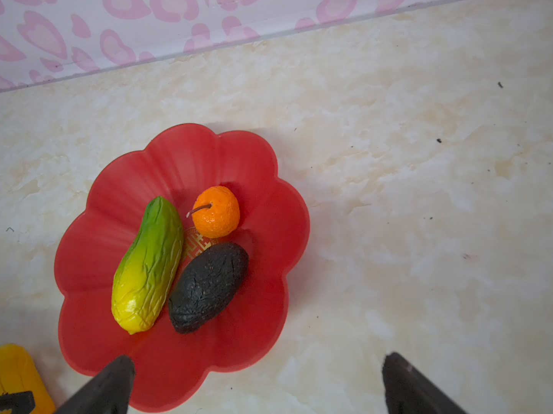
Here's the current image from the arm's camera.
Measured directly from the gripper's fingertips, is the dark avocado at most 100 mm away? no
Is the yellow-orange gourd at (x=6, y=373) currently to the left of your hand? yes
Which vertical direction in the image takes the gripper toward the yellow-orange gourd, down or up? down
